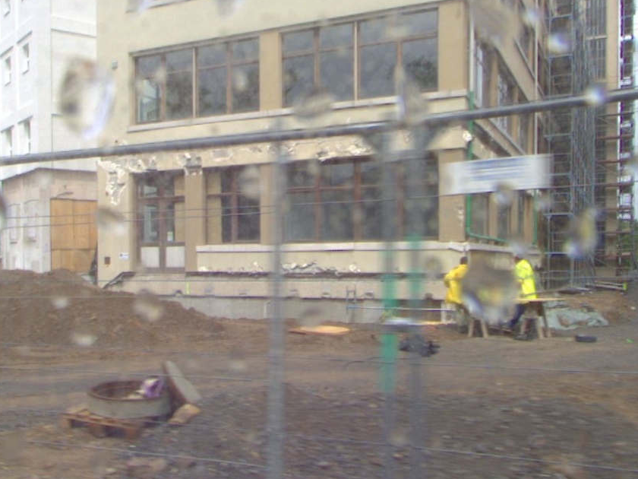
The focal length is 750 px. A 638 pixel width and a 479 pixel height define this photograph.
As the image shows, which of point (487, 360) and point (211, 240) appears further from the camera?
point (211, 240)

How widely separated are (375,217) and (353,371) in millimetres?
24402

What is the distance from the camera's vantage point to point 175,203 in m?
31.6

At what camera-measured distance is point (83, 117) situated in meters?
38.4

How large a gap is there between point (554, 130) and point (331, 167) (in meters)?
28.6

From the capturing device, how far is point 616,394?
918cm

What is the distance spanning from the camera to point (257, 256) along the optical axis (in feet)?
80.9

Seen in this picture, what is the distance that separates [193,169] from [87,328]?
12.2 meters

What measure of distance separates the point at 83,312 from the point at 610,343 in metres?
10.6

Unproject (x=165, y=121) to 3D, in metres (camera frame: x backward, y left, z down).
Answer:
(-26.38, 5.51, -4.07)

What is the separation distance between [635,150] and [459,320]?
5827 cm

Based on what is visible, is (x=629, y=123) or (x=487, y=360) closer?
(x=487, y=360)

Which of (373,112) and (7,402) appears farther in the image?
(373,112)

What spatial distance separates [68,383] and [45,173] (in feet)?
98.7

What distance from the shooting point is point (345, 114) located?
2369cm

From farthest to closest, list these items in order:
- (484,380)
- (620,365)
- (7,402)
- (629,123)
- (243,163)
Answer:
(629,123), (243,163), (620,365), (484,380), (7,402)

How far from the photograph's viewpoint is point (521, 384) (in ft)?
32.6

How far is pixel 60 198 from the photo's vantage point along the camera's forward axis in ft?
124

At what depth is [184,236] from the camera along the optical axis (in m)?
26.2

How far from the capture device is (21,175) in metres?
40.0

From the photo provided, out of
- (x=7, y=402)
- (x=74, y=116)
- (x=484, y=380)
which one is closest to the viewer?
(x=7, y=402)

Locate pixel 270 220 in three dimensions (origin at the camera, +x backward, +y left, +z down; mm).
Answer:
(-24580, 1642, -585)

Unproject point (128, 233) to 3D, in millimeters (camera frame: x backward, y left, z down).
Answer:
(-26605, 6963, -229)
